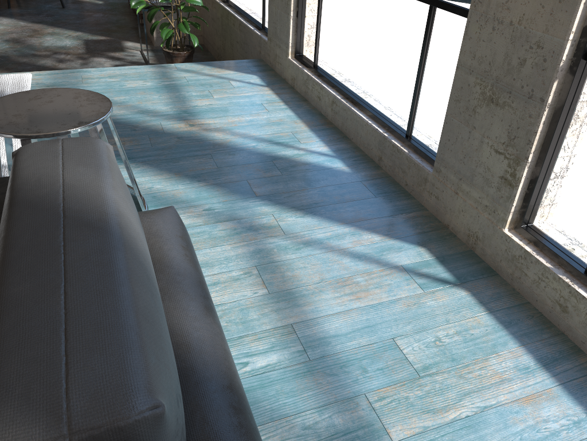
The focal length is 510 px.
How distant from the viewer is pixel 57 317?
0.68 m

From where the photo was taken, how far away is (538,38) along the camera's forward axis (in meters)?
1.59

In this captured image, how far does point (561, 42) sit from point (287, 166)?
54.0 inches

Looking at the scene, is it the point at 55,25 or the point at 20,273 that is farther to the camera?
the point at 55,25

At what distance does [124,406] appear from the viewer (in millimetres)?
579

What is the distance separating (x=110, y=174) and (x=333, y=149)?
1.85 metres

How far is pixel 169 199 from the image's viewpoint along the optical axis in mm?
2250

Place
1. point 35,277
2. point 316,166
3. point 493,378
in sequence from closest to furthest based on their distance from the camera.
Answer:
point 35,277
point 493,378
point 316,166

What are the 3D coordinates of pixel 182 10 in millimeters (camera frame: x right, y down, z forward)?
(-1118, -2107, 5099)

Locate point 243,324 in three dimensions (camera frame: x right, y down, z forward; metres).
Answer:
(-0.16, 0.33, 1.64)

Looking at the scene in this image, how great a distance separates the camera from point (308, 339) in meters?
1.60

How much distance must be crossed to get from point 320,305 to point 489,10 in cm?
117

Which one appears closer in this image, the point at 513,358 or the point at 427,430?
the point at 427,430

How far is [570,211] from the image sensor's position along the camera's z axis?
1665mm

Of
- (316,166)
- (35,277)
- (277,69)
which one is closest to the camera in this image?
(35,277)

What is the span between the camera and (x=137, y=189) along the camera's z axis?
2187 mm

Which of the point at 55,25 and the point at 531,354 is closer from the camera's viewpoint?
the point at 531,354

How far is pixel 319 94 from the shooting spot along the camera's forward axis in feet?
10.5

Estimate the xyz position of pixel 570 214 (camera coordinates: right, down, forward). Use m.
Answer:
(0.91, -0.02, 1.66)

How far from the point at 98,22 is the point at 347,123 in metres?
5.25

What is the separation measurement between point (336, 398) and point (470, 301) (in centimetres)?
66

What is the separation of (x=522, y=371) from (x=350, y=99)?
1.83 metres

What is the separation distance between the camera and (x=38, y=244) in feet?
2.66
